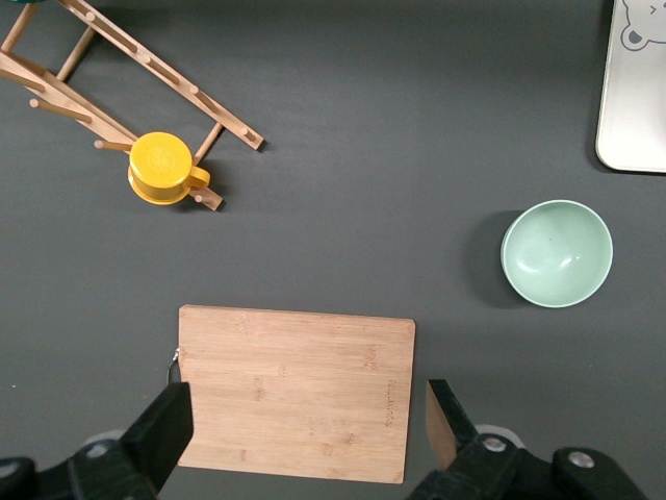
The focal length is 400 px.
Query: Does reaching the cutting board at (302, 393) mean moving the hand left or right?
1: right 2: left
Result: 2
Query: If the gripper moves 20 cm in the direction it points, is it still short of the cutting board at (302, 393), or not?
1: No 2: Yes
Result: 2
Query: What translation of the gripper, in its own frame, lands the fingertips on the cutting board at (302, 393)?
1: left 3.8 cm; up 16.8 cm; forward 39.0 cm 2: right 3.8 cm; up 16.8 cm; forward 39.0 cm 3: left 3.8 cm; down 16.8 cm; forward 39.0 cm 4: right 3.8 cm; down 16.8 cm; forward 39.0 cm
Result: 3
